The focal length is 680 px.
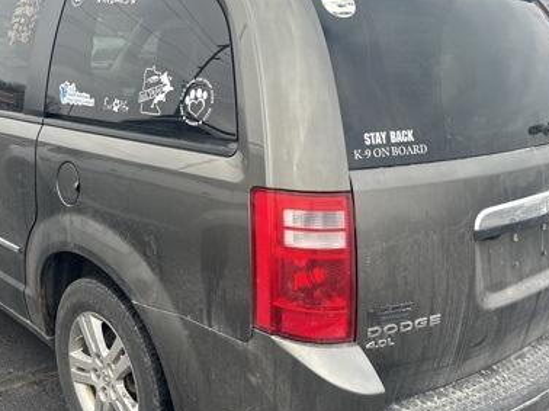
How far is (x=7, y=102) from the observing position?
9.62ft

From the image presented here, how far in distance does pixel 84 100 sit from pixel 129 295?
2.52 feet

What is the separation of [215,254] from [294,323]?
0.31 metres

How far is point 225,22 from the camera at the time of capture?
2.07 metres

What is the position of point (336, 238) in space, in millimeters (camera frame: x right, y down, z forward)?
(168, 92, 1889)

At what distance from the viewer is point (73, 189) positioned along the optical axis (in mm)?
2493

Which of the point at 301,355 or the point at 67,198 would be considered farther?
the point at 67,198

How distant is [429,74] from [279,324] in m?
0.90

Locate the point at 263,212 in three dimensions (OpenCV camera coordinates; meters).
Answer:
(-0.03, 0.02, 1.91)

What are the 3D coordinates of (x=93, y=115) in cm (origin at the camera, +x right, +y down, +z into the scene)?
(-67, -33, 248)

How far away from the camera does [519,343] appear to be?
2.46m

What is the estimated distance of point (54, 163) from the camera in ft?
8.45

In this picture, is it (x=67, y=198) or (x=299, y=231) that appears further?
(x=67, y=198)

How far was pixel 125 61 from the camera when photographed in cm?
239

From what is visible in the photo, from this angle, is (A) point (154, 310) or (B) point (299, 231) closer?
(B) point (299, 231)

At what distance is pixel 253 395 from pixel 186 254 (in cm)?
47

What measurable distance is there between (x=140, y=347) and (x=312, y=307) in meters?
0.74

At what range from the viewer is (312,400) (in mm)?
1883

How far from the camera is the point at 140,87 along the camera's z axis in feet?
7.62

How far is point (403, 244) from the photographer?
197cm

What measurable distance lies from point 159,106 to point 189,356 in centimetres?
82
